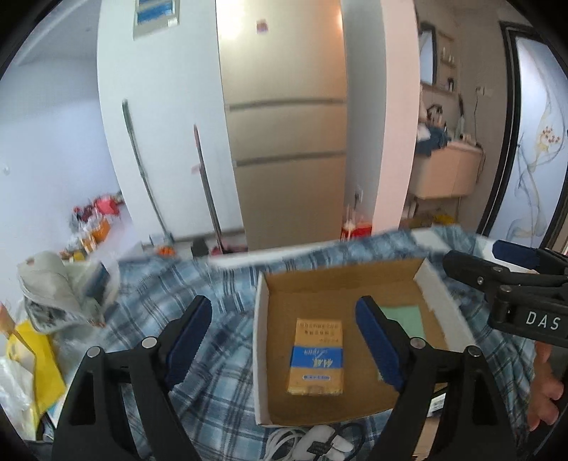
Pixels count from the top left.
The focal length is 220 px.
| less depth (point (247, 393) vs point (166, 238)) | point (247, 393) |
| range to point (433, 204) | 6.0 feet |
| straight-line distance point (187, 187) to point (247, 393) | 4.9 feet |
